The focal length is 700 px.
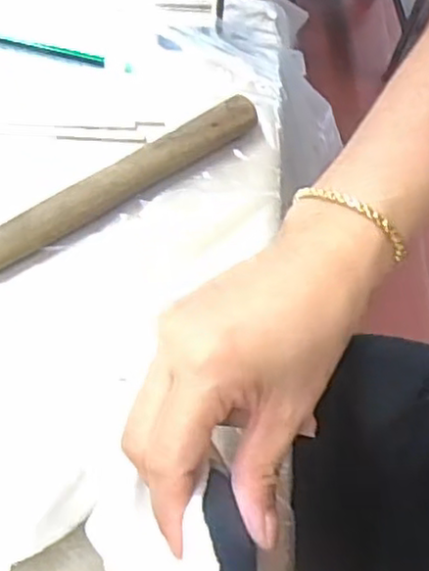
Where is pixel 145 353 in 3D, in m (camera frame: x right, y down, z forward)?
(-0.035, 0.033, 0.356)

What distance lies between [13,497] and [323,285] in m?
0.175

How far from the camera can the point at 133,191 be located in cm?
40.3

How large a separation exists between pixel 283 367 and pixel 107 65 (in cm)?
26.3

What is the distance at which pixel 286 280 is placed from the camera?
0.956 feet

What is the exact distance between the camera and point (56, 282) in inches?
15.42

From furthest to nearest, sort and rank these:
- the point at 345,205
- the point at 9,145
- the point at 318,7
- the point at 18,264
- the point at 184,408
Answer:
1. the point at 318,7
2. the point at 9,145
3. the point at 18,264
4. the point at 345,205
5. the point at 184,408

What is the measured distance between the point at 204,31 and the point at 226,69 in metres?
0.037

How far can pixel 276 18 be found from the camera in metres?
0.485

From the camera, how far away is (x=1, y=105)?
1.429 feet

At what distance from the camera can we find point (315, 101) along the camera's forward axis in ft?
1.863

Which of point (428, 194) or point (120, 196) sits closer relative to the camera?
point (428, 194)

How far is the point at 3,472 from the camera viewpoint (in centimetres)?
34.1

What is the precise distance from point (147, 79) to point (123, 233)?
4.36 inches

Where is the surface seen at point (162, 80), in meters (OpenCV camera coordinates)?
(-0.034, -0.134, 0.447)

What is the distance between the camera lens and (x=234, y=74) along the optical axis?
1.477 ft

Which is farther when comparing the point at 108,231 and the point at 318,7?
the point at 318,7

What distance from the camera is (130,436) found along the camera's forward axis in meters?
0.279

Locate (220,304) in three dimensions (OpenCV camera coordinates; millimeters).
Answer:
(2, 7, 284)

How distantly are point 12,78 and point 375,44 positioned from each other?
1211 millimetres

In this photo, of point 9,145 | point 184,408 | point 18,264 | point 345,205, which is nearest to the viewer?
point 184,408

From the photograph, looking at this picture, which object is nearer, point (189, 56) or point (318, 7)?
point (189, 56)

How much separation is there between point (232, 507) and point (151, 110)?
254 mm
